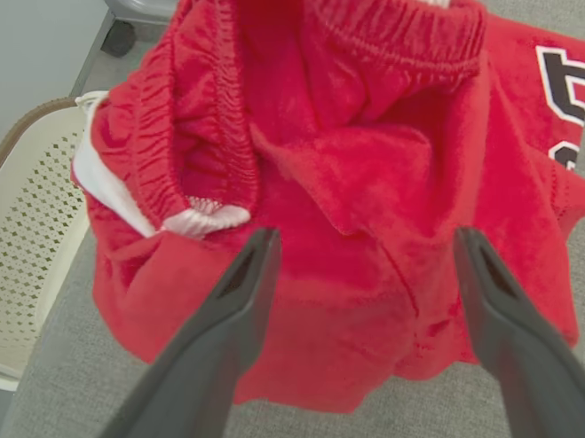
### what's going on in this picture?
a gripper is positioned over a crumpled red garment with some white parts, lying on a grey carpet-like surface near a cream perforated basket.

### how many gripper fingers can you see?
two

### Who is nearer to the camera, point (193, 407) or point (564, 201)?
point (193, 407)

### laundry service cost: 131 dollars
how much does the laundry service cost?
131 dollars

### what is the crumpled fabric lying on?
it's lying on a grey carpet-like surface.

